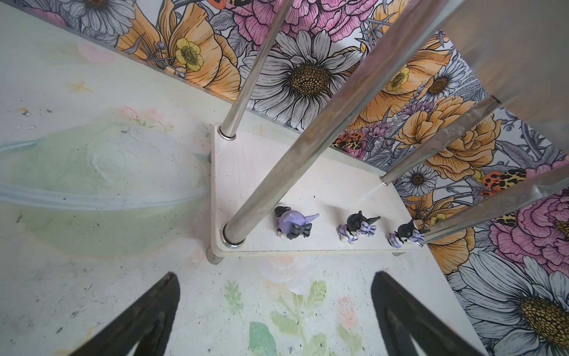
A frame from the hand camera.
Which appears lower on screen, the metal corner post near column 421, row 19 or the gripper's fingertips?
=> The gripper's fingertips are lower in the photo.
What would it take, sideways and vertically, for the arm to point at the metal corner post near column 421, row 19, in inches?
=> Aligning the claw with the metal corner post near column 421, row 19 in the tool frame takes 2.4 in right and 4.1 in up.
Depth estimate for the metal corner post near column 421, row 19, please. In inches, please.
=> The metal corner post near column 421, row 19 has a depth from the camera of 3.3 in.
